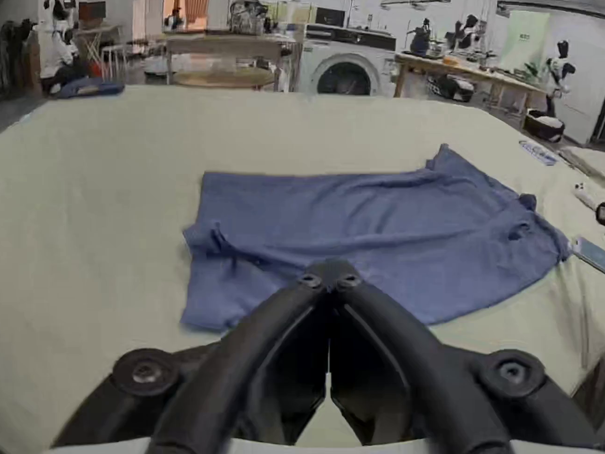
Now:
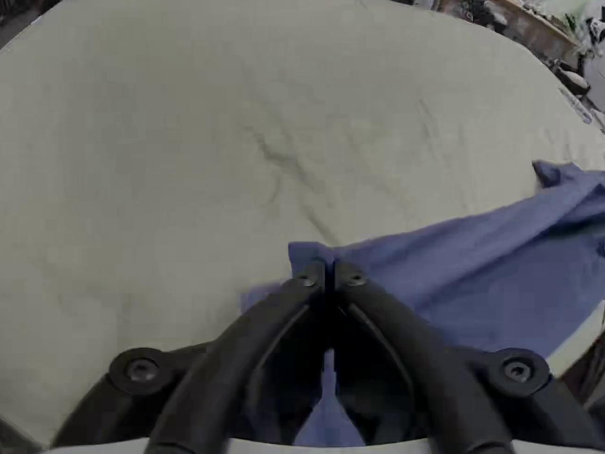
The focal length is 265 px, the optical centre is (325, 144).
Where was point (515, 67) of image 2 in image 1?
[468, 134]
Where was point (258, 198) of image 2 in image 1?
[182, 289]
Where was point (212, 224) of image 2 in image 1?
[145, 307]
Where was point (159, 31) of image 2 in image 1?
[123, 144]
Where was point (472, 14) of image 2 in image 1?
[438, 86]
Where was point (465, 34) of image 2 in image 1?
[414, 114]
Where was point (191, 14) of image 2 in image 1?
[151, 128]
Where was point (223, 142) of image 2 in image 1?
[161, 243]
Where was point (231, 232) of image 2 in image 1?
[159, 314]
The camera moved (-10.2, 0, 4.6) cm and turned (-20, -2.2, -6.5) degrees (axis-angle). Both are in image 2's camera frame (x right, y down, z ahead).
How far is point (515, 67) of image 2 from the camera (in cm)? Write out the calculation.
Match in image 1: (468, 134)
Lens distortion: too large to triangulate
Depth by eye ≈ 77.2 cm
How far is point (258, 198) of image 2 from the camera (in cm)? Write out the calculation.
Match in image 1: (182, 289)
Lens distortion: too large to triangulate
Depth by eye ≈ 25.0 cm
